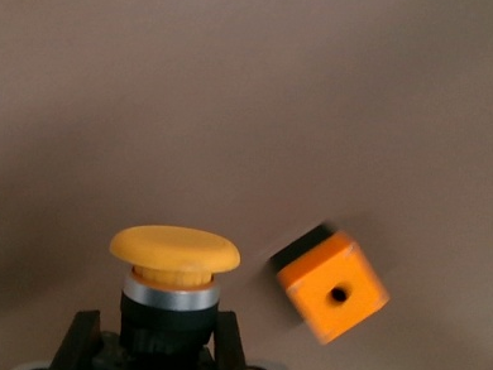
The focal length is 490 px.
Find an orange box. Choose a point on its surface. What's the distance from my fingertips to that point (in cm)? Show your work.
Where the fingertips would meet: pixel (155, 335), depth ~ 16.4 cm
Orange box: pixel (326, 275), depth ~ 45.7 cm
Forward = object depth - fingertip depth = 45.7 - 16.4 = 29.3 cm
Right of the fingertips ~ 14.1 cm
Down from the fingertips ~ 5.2 cm
Distance = sqrt(forward**2 + right**2 + down**2) = sqrt(29.3**2 + 14.1**2 + 5.2**2) = 32.9 cm
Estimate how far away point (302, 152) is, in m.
0.488
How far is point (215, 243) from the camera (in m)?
0.153
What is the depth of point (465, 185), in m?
0.521
